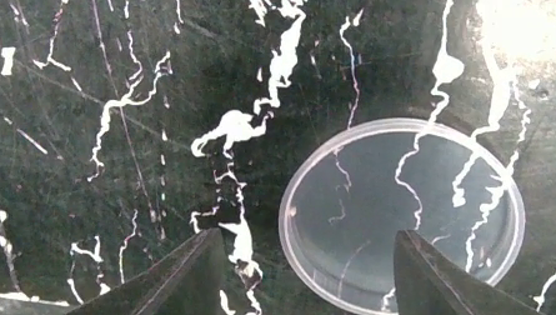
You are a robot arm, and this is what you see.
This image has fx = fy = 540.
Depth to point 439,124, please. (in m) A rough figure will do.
Maybe 0.14 meters.
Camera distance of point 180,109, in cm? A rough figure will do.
15 centimeters.
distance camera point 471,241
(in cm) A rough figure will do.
Its depth is about 15 centimeters.
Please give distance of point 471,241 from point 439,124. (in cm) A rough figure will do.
4 centimeters or so.
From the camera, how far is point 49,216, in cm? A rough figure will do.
Roughly 17 centimeters from the viewpoint.
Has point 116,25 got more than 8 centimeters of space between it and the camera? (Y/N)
Y
